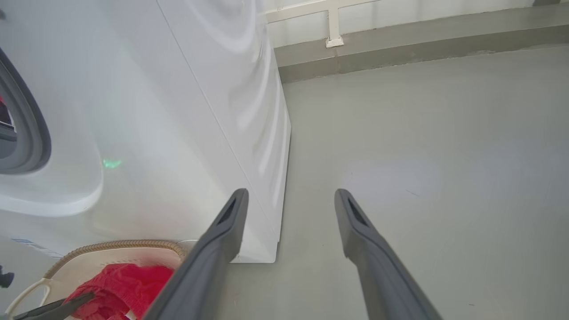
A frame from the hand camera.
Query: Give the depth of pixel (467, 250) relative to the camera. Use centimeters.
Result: 37.5
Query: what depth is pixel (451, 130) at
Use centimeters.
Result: 56.8
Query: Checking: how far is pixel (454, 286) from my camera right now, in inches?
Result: 13.6
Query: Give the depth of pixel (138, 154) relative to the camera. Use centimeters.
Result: 20.8
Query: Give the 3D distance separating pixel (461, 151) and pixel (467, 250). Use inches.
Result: 10.3
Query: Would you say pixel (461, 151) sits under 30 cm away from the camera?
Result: No
